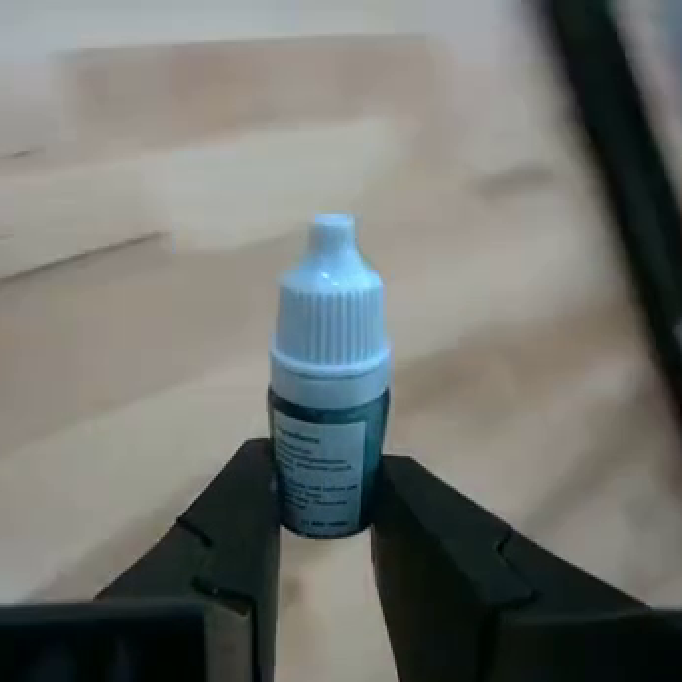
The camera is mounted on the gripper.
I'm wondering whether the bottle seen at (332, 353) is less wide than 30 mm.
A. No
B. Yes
B. Yes
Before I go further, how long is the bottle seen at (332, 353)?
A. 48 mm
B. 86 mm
A. 48 mm
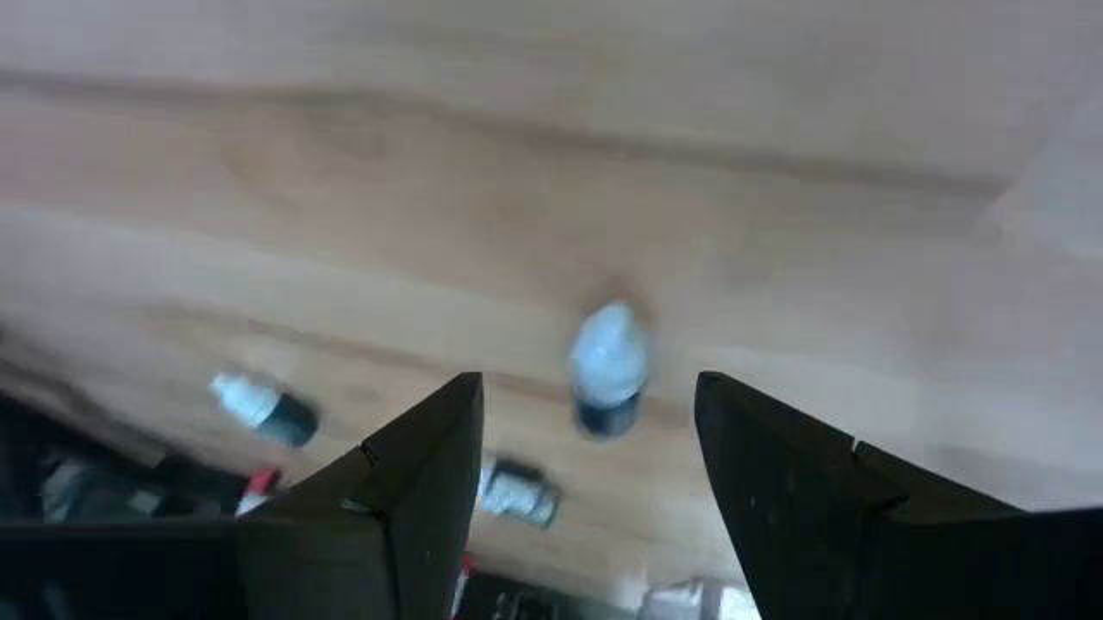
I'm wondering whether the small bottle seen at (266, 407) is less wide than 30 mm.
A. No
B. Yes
B. Yes
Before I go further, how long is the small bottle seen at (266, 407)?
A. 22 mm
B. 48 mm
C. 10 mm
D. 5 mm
B. 48 mm
